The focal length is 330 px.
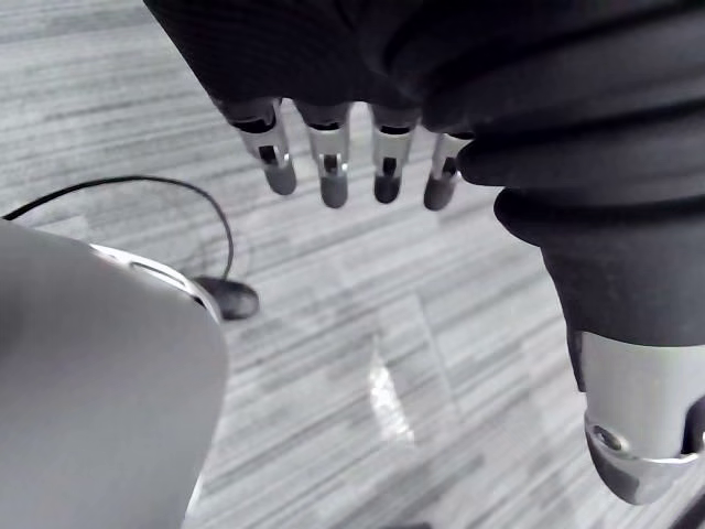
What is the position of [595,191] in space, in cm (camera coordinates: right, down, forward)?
(7.6, -2.7, 10.8)

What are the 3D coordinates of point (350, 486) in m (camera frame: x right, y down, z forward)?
(-0.019, 0.408, 0.643)

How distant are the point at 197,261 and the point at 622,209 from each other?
59.3 cm

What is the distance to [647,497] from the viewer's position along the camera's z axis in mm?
191

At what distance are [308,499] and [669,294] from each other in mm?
669

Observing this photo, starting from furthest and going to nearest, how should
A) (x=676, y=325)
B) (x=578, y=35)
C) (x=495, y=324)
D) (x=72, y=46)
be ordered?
(x=495, y=324) → (x=72, y=46) → (x=676, y=325) → (x=578, y=35)

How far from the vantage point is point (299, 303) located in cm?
63.2

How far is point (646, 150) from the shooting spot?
0.298ft

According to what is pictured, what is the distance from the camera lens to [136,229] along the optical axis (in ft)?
1.791

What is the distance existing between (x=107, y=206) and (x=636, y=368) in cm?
67.3

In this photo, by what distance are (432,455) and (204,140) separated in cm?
77.3

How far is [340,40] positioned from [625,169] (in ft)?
0.342

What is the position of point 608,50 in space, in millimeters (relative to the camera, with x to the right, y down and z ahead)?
(56, -50, 74)

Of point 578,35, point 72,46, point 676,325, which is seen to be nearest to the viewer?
point 578,35

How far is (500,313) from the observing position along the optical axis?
2.702 feet

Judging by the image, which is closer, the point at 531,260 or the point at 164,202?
the point at 164,202

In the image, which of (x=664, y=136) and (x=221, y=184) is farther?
(x=221, y=184)

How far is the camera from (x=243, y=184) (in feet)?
2.007

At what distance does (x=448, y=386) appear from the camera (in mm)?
748

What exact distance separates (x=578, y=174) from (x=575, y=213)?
1.9 centimetres

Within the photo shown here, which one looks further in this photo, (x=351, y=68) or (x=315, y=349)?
(x=315, y=349)

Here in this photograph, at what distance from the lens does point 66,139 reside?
521mm

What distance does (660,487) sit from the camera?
0.598 ft
